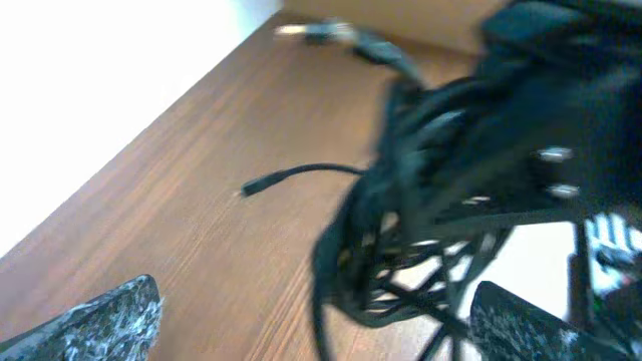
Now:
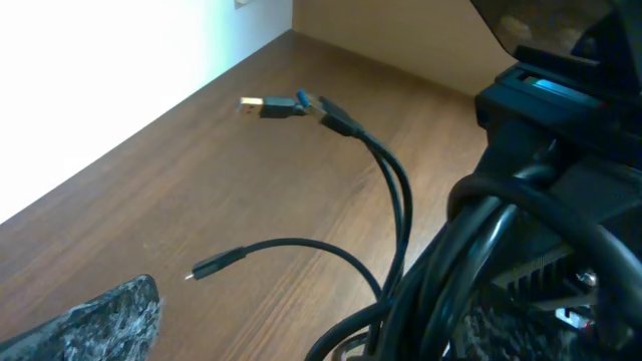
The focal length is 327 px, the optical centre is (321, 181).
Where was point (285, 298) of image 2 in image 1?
[306, 286]
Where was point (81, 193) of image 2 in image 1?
[89, 203]
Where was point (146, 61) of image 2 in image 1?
[135, 60]
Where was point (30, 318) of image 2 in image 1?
hidden
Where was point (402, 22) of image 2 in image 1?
out of view
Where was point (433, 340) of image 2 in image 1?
moved
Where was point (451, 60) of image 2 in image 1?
[453, 18]
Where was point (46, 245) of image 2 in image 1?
[61, 259]
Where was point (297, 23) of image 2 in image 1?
[286, 2]
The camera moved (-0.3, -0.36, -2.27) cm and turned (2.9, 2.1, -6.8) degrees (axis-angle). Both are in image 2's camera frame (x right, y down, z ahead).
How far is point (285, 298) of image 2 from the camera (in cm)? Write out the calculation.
Match in image 1: (306, 286)
Lens distortion: small
Corrected for the turn = (306, 286) rotated by (-2.9, -2.1, 6.8) degrees = (280, 302)
Disparity in x = 280 - 285 = -5 px, too small to triangulate
Depth by eye ≈ 44.3 cm
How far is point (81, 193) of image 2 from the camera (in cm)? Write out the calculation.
Match in image 1: (89, 203)
Lens distortion: small
Corrected for the turn = (89, 203) rotated by (-2.9, -2.1, 6.8) degrees = (68, 191)
Disparity in x = 68 - 81 = -13 px
Pixels from centre = 68 - 321 = -253 px
Depth = (focal length * move right - pixels from centre * move ahead) / disparity = (327 * (-0.3) - (-253) * (-2.27)) / (-13) = (-98.1 - 574.31) / (-13) = -672.41 / (-13) = 51.7 cm
